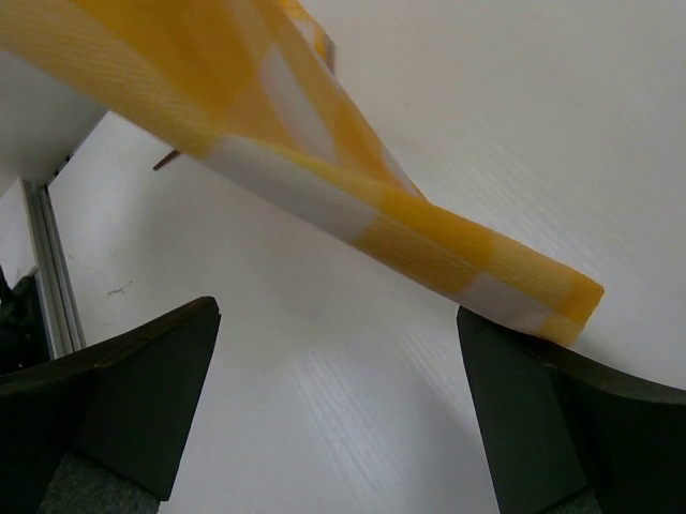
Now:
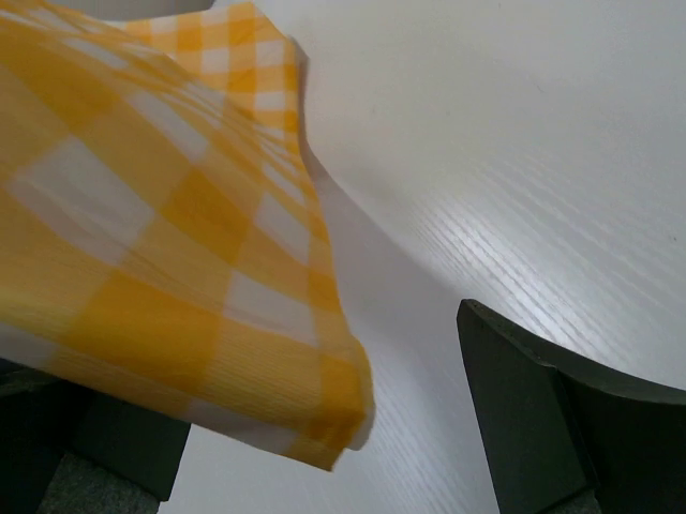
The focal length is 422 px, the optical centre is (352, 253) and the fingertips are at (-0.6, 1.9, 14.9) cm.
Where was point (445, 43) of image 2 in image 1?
[484, 49]
